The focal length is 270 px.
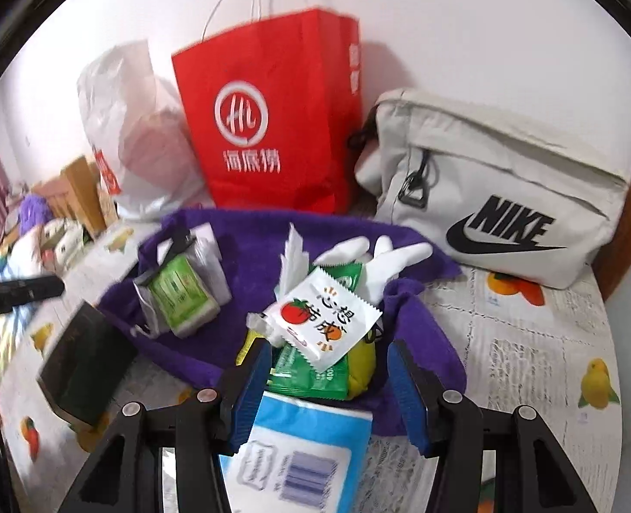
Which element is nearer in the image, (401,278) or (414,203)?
(401,278)

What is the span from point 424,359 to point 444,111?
0.747 ft

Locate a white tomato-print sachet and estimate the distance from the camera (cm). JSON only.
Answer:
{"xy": [324, 320], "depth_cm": 18.1}

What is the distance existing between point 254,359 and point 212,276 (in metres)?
0.21

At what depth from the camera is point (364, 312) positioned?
0.614ft

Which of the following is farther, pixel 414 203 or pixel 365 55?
pixel 365 55

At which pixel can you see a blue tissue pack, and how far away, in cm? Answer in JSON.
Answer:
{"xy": [298, 458], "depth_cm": 11.2}

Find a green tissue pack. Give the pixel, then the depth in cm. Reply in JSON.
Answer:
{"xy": [181, 294], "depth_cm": 23.6}

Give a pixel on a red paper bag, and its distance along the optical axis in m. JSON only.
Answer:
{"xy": [272, 120], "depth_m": 0.279}

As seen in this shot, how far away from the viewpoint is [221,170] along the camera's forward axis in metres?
0.37

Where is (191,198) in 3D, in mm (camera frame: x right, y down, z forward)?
(-214, -103, 418)

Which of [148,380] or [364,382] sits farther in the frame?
[148,380]

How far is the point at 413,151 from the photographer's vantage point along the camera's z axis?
0.25 metres

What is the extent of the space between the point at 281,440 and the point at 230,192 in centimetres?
35.4

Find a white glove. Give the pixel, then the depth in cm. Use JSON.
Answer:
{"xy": [393, 259], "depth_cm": 22.5}

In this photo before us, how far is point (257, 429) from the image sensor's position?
126 millimetres

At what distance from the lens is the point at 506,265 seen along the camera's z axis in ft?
0.80

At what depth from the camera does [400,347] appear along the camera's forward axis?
3.83 inches

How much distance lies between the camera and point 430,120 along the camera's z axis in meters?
0.22

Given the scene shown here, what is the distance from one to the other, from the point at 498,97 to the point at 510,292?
0.27 metres

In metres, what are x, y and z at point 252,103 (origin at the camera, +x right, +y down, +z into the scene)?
(-0.076, -0.181, 0.272)

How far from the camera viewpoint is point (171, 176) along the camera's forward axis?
1.247 feet

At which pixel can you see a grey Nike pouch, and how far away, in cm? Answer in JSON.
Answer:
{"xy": [497, 189], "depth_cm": 21.1}
